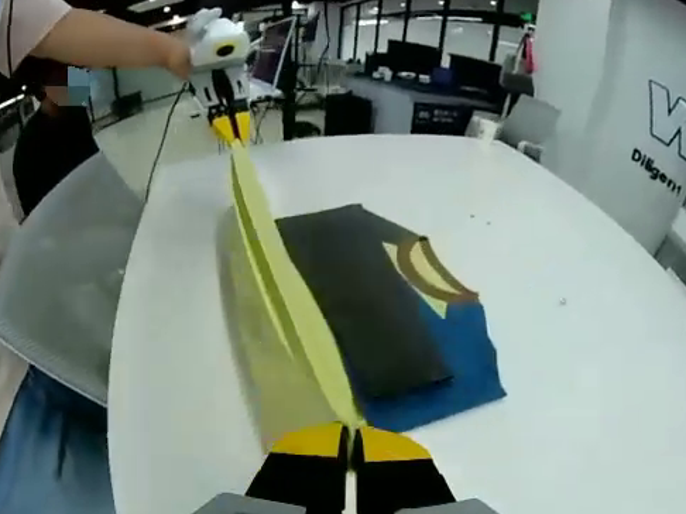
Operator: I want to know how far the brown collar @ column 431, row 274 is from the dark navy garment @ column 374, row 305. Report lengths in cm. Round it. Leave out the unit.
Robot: 10
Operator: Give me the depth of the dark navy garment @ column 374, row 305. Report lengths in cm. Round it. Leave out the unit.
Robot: 34
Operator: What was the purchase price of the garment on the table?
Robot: The price of the garment cannot be determined from the photo.
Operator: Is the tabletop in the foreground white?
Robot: Yes, it is white.
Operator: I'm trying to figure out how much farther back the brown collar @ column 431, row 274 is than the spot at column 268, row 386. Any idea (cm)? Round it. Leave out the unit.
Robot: 13
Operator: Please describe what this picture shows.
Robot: Two grippers with yellow and black tips, one of them held by a person's hand, are pulling a yellow part of a garment taut above a white table in an office-like room.
